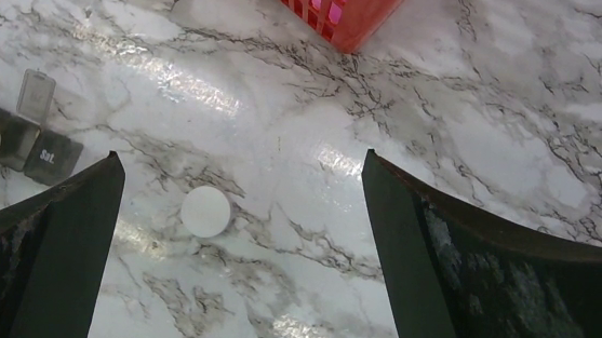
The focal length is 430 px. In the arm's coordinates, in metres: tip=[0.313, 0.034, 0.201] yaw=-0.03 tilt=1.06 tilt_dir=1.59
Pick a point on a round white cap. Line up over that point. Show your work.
Round white cap: at (206, 211)
Going straight down, the gripper lands at: (273, 180)
Offset right in the picture ≈ -0.050 m
Offset up in the picture ≈ -0.023 m
Picture right, in the arm's axes = (cos(yaw), sin(yaw)) = (cos(-0.03), sin(-0.03)) = (1.000, -0.030)
Picture up, in the arm's axes = (-sin(yaw), cos(yaw)) = (0.030, 1.000)
Move = offset right × picture right + offset up × picture up = -0.050 × (1.000, -0.030) + (-0.023) × (0.030, 1.000) = (-0.051, -0.021) m
Goal = tip + move = (0.313, 0.034) + (-0.051, -0.021) = (0.262, 0.013) m
Length of the move = √((-0.051)² + (-0.021)²) = 0.055 m
Lined up before the move (within 0.02 m)? 0.055 ≥ 0.02, so no
